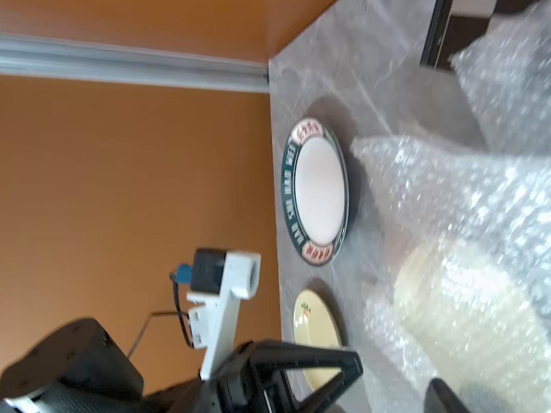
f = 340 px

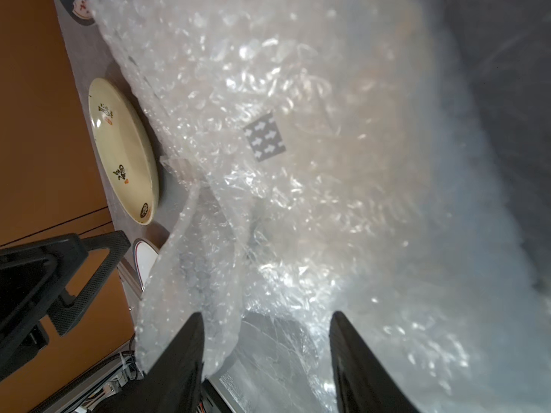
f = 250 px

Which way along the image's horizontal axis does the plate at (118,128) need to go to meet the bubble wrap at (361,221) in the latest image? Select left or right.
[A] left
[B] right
B
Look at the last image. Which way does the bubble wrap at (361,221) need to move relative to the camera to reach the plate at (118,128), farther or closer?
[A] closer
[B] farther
B
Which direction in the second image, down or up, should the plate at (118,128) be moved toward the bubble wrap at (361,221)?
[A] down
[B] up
A
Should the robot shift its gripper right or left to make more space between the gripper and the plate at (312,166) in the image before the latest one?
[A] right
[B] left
A
